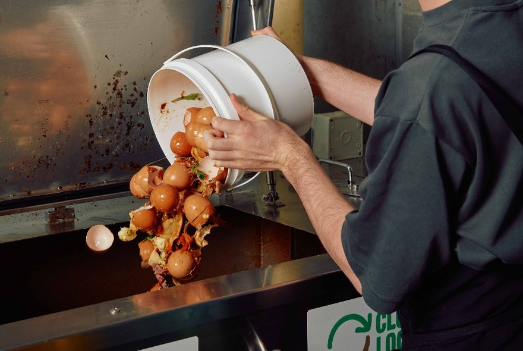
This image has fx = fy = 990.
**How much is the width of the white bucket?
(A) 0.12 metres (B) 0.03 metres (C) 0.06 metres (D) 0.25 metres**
(D)

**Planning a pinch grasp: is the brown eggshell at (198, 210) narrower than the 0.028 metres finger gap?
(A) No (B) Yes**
(A)

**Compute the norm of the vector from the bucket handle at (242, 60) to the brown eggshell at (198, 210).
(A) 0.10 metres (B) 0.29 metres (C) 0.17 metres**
(B)

